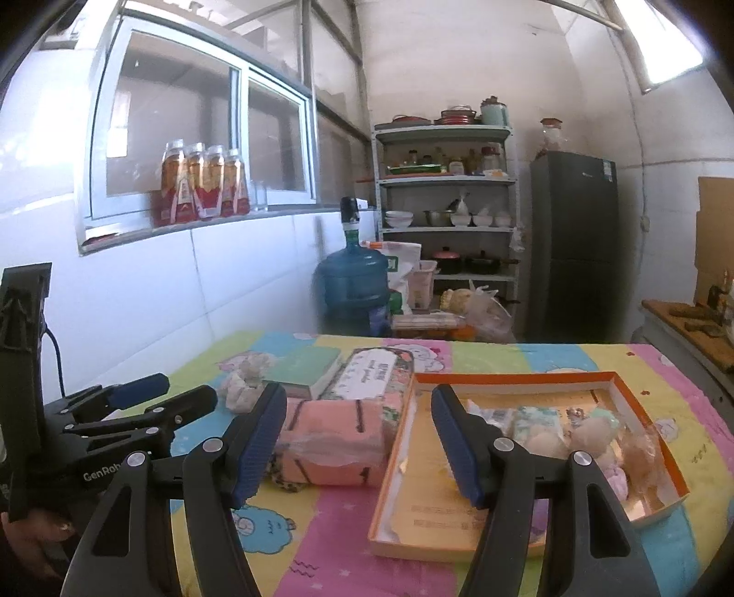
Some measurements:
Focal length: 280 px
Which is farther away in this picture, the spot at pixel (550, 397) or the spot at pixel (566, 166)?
The spot at pixel (566, 166) sits farther back.
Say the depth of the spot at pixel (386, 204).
Estimated at 2.09 m.
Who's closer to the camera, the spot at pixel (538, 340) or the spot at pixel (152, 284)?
The spot at pixel (152, 284).
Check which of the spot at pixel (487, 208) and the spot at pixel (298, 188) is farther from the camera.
The spot at pixel (487, 208), by depth.
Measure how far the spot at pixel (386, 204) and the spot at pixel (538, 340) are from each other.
1.52 m or so.
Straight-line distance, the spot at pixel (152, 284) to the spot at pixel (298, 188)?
0.87 m or so.
